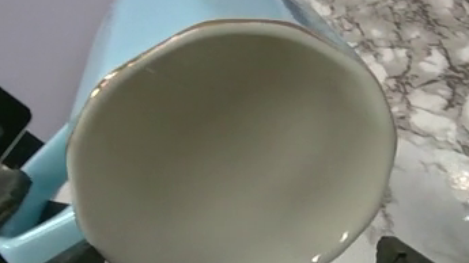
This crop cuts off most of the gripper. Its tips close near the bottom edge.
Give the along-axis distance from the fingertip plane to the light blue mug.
I'd say 0.8 in.
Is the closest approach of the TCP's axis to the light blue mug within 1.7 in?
Yes.
